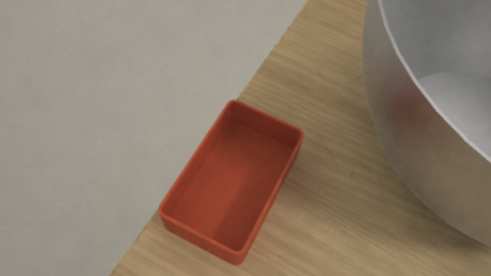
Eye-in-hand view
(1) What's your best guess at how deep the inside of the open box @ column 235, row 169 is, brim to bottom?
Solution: 2 cm
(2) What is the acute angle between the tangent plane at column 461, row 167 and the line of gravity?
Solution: 4°
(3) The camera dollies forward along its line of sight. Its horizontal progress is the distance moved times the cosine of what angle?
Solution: 60°
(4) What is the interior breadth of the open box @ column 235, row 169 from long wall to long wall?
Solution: 5 cm
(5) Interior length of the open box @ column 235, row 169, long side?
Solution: 8 cm
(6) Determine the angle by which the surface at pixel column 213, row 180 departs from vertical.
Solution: 90°
